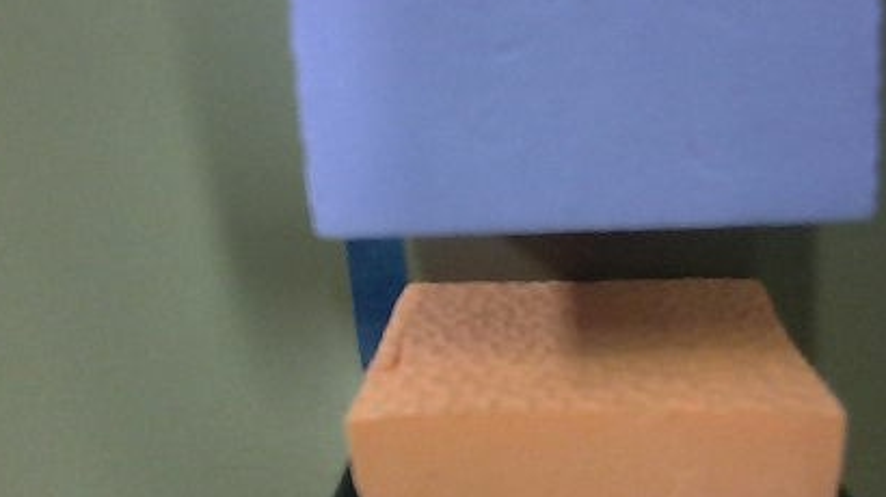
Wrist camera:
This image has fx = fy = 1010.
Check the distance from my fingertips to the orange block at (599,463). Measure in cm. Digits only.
4.0
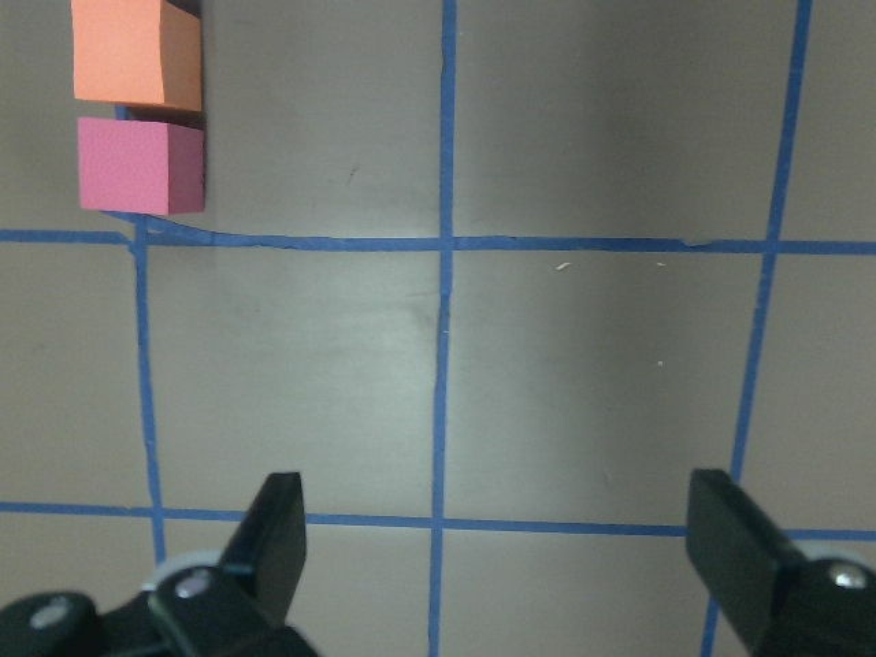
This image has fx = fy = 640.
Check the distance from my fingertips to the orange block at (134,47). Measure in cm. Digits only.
38.5
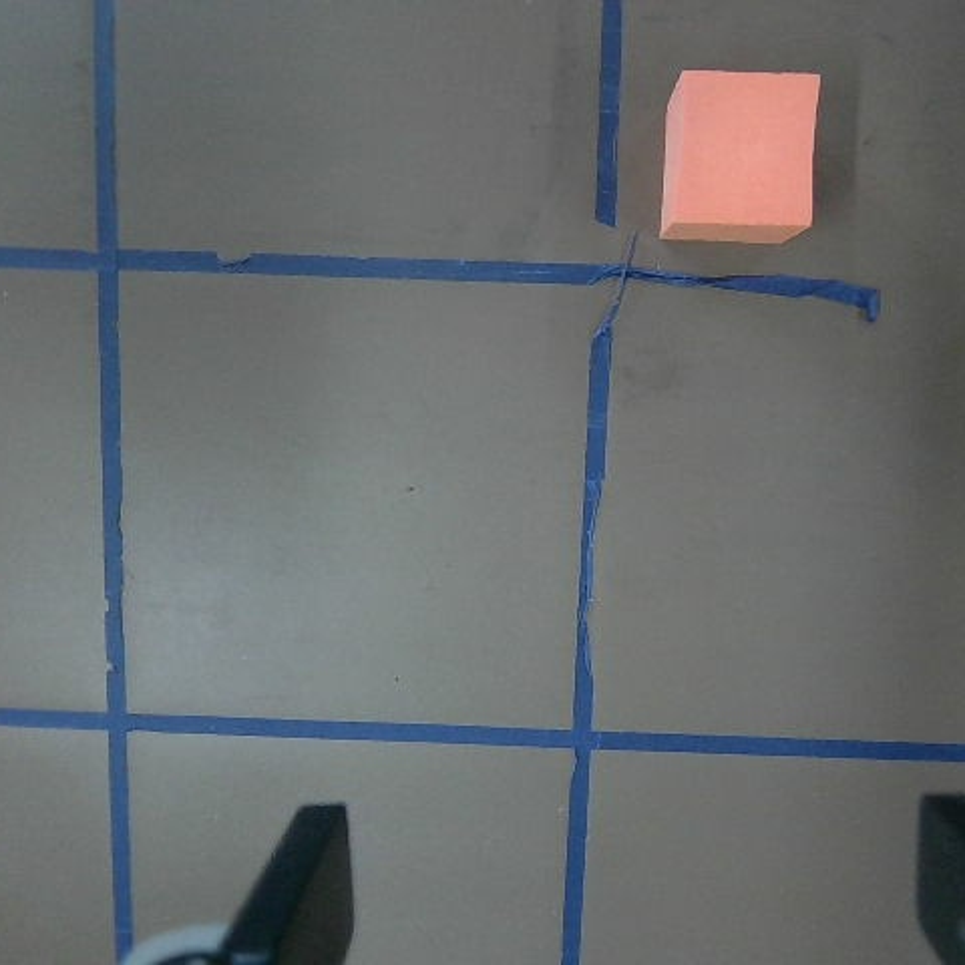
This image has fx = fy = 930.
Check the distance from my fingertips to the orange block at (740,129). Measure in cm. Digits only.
31.4
